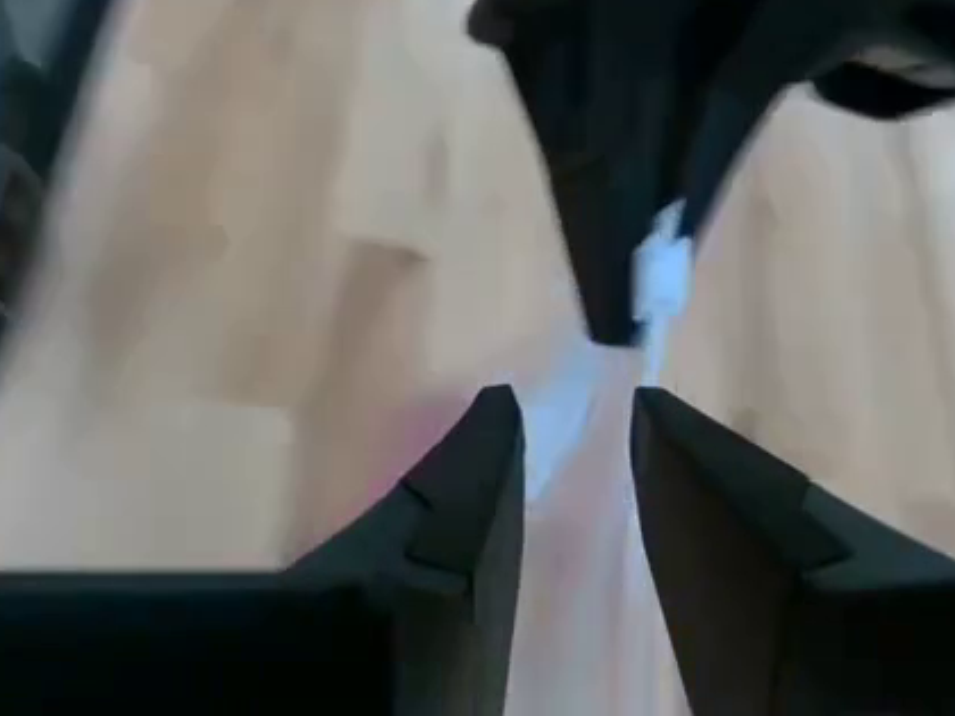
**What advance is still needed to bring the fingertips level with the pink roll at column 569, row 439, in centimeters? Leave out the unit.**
16.3

